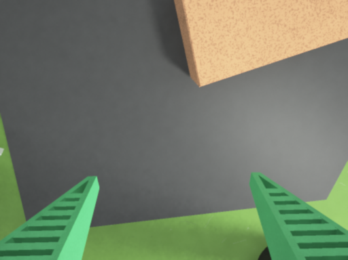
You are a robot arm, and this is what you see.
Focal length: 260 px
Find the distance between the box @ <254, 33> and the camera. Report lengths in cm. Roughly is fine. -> The camera is 17 centimeters from the box @ <254, 33>.
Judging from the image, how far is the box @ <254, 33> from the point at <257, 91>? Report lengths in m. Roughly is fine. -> Around 0.06 meters, point to point.
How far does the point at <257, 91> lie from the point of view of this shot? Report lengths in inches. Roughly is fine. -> Estimated at 9 inches.
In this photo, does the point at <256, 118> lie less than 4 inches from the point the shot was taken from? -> no
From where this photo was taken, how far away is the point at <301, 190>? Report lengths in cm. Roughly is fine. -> That's 31 centimeters.
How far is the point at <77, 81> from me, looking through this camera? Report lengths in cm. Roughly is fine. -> Roughly 18 centimeters.
